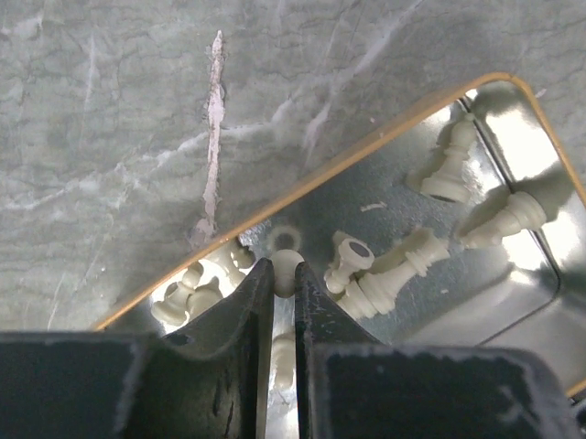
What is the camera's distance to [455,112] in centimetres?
16.1

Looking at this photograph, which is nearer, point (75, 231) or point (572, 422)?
point (572, 422)

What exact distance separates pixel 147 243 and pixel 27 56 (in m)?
0.090

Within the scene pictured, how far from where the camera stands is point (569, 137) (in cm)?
16.9

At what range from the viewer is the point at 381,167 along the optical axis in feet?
0.548

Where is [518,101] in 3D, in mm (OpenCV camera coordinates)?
(72, -38, 123)

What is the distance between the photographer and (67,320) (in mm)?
187

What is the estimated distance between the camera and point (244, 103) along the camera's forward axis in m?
0.167

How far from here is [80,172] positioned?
17.3 cm

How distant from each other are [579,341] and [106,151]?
210 mm

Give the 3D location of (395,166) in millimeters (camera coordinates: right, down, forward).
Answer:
(43, -22, 167)

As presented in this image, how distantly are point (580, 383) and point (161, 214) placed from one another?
0.177 metres

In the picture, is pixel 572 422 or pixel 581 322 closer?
pixel 572 422

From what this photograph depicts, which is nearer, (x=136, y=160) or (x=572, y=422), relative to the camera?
(x=572, y=422)

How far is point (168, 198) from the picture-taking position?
17.5 centimetres

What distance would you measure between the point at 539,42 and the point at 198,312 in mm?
182

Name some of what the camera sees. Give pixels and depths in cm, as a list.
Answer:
- box [502, 284]: 18.1 cm

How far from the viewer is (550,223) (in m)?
0.159
